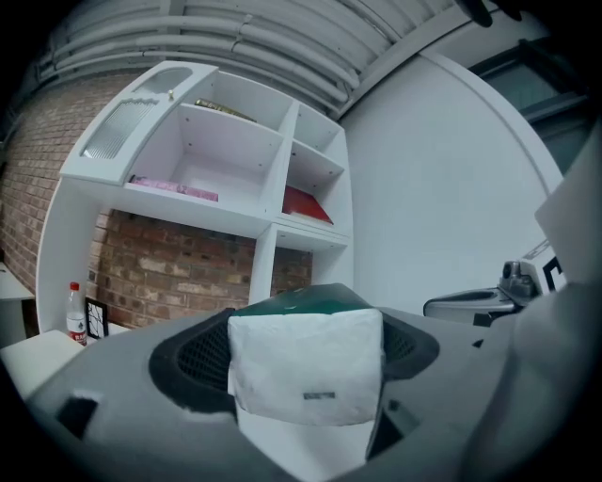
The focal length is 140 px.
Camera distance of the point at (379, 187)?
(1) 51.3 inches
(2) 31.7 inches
(2)
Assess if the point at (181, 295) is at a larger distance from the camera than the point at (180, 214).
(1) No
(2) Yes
(2)
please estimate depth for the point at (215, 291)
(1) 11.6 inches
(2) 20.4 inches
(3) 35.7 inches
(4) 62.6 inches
(2)
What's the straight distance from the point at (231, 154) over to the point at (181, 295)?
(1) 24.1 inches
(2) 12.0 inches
(1)
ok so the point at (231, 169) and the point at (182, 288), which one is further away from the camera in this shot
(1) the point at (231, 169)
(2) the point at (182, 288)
(1)
